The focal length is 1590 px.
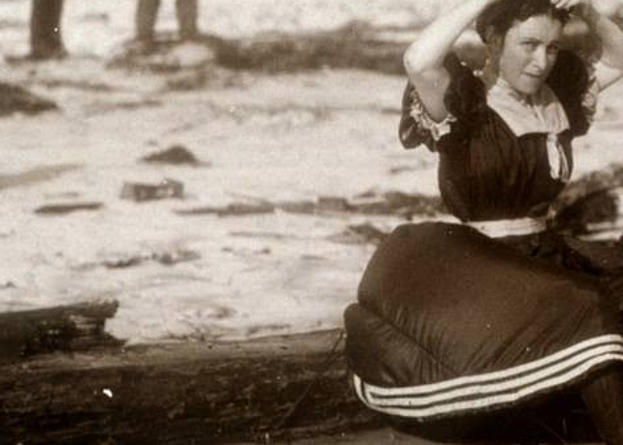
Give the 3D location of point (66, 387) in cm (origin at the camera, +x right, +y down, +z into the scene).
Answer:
(-75, 51, 499)

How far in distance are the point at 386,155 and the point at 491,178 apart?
15.2 feet

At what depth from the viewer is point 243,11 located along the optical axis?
14.1 metres

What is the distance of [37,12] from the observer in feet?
41.5

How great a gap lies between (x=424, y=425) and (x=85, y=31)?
329 inches

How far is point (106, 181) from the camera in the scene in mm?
8885

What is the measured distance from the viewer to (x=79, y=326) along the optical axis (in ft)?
18.1

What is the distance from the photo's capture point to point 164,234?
776cm

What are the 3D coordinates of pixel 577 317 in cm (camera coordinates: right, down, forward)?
(78, 28, 462)

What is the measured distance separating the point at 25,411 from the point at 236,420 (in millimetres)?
692

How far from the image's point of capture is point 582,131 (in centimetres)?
540

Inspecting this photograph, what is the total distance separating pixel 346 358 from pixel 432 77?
0.98 m

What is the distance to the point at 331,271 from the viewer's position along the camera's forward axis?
23.4 feet

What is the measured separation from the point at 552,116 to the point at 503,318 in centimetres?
87

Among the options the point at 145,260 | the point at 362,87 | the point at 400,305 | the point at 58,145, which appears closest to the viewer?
the point at 400,305

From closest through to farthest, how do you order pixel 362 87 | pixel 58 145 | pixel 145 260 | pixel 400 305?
pixel 400 305, pixel 145 260, pixel 58 145, pixel 362 87

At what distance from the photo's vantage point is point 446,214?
814cm

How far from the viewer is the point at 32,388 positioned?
495cm

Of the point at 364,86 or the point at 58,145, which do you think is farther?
the point at 364,86

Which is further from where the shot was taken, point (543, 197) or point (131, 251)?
point (131, 251)

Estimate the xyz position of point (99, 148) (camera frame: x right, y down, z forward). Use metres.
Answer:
(-1.26, -0.44, 9.70)

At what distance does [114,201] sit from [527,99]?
364 cm

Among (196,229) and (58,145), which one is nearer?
(196,229)
